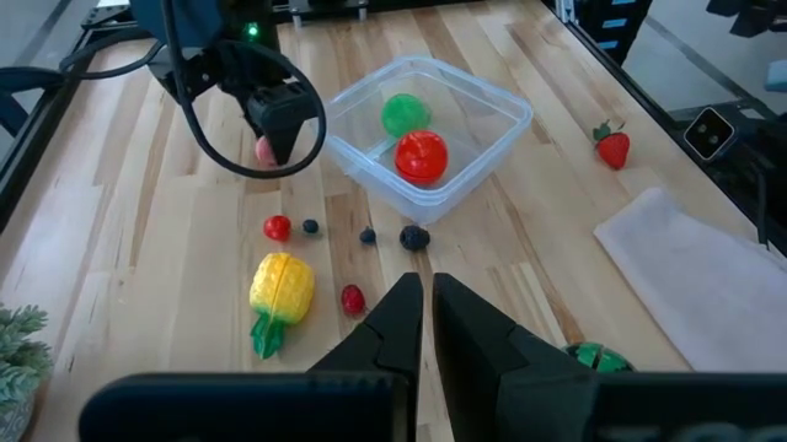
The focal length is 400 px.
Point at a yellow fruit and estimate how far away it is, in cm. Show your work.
Position in the image: (283, 284)
Edge pixels: (255, 350), (296, 259)
Apparent size = sqrt((296 - 255)**2 + (350 - 259)**2) = 100 px
Actual size ~ 7.5 cm
Depth = focal length * actual size / apparent size = 400 * 7.5 / 100 = 30.0 cm
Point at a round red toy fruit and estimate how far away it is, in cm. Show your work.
Position in the image: (422, 151)
Edge pixels: (396, 157), (446, 157)
Apparent size = 446 - 396 = 50 px
Actual size ~ 4.9 cm
Depth = focal length * actual size / apparent size = 400 * 4.9 / 50 = 39.2 cm
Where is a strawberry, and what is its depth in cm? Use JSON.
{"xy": [612, 143], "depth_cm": 42.2}
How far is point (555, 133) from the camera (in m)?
0.472
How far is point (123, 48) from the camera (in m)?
0.612
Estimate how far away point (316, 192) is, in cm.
42.0
